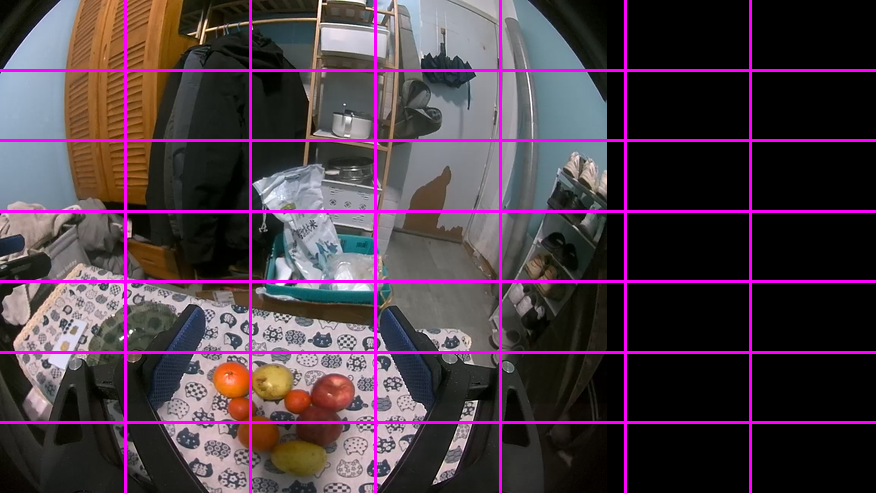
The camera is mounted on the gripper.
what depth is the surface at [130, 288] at Estimated at 513 mm.
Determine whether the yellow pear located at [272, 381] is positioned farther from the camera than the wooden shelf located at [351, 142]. No.
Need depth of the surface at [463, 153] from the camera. Around 1257 mm.
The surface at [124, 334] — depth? That's 416 mm.
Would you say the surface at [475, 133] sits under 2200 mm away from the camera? Yes.
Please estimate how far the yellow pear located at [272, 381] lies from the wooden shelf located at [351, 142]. My estimate is 740 mm.
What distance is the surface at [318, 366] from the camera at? About 411 mm.
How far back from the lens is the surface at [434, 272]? 1287 mm.
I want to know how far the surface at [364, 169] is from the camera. 857 mm or so.
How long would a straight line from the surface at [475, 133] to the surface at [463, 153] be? It comes to 198 mm.
